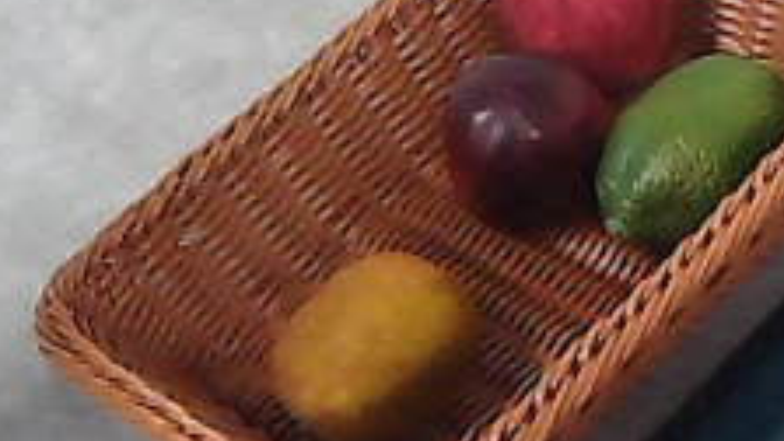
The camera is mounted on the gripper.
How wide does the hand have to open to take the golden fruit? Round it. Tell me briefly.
6 centimeters, roughly.

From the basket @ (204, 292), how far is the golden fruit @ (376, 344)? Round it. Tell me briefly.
Somewhere around 10 centimeters.

